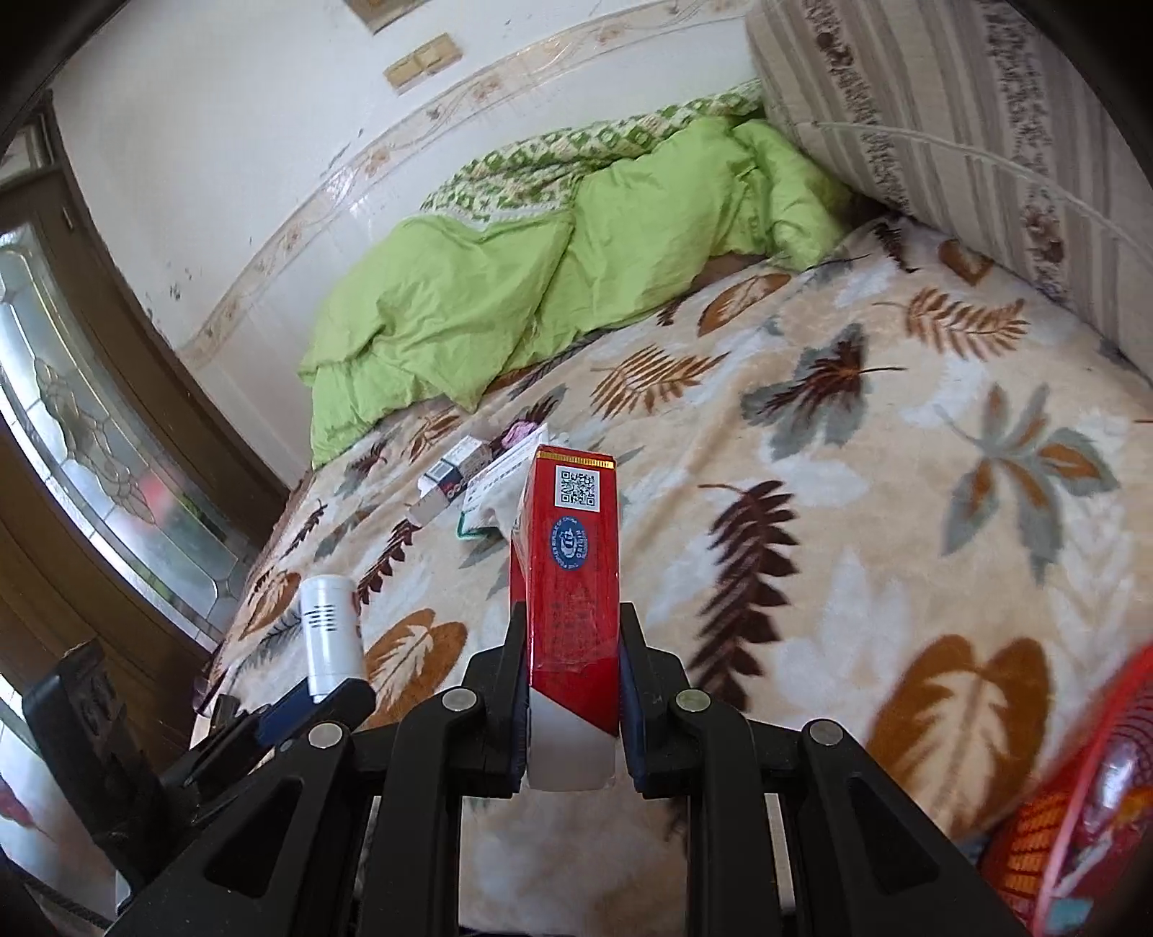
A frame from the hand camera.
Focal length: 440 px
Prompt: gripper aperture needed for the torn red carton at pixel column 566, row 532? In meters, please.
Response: 0.021

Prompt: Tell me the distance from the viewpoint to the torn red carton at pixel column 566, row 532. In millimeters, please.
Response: 105

